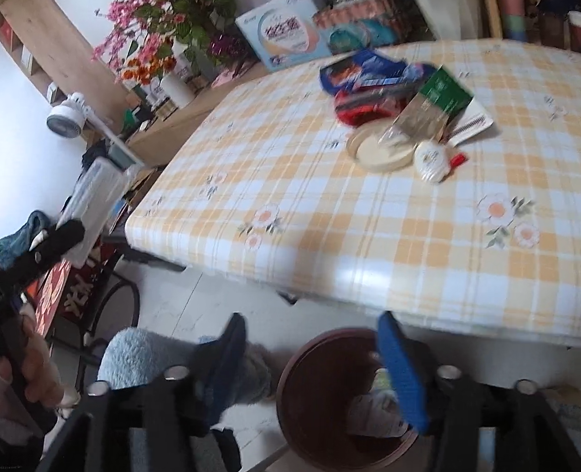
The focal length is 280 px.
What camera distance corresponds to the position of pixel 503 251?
18.9 centimetres

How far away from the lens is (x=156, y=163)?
1633 millimetres

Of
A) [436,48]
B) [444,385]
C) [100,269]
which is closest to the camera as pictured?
[444,385]

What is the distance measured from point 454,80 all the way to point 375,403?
639mm

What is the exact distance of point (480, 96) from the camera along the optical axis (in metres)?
0.300

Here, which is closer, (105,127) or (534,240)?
(534,240)

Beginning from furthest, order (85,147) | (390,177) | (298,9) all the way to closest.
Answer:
(85,147) → (298,9) → (390,177)

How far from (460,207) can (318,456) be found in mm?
435

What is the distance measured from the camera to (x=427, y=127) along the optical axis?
26.9cm

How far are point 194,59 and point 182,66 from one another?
0.647 feet

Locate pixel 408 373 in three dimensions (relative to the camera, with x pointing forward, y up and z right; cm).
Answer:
(7.5, -4.3, 3.6)

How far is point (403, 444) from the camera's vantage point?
0.305 meters

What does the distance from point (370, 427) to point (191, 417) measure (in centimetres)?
63.7

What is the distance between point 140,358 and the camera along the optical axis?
347 millimetres

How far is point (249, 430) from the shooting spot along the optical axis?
69.6 centimetres

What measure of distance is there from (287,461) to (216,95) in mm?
1292

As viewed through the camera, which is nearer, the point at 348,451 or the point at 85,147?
the point at 348,451

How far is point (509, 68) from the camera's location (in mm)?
306

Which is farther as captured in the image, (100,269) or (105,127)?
(100,269)

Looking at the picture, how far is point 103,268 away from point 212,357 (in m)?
1.876

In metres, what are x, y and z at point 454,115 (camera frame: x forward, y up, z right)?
(0.272, 0.147, 0.192)

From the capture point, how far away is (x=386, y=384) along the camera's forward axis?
1.775 feet

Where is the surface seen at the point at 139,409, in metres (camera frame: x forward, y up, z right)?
(0.062, -0.050, -0.046)
